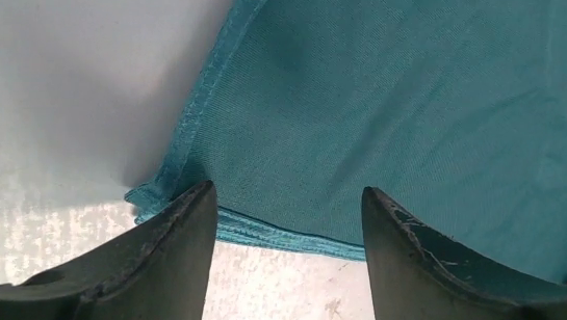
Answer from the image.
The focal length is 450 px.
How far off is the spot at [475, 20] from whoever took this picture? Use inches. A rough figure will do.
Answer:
It's about 7 inches away.
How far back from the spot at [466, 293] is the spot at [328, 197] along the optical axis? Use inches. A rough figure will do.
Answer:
Roughly 5 inches.
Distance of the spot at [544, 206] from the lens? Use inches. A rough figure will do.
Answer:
Maybe 12 inches.
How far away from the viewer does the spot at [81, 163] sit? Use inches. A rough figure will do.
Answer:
It's roughly 5 inches from the lens.
